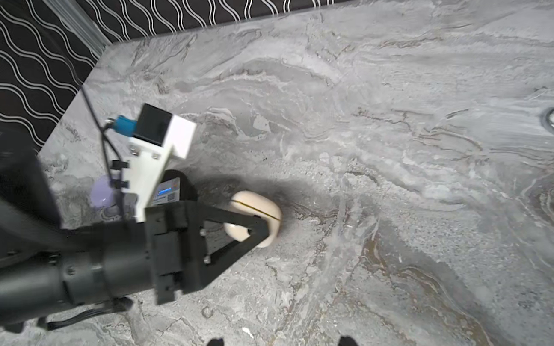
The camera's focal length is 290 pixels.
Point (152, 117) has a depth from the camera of 9.6 inches.
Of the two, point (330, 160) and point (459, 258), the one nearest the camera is point (459, 258).
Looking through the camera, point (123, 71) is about 24.3 inches away.
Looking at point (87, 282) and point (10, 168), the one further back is point (87, 282).
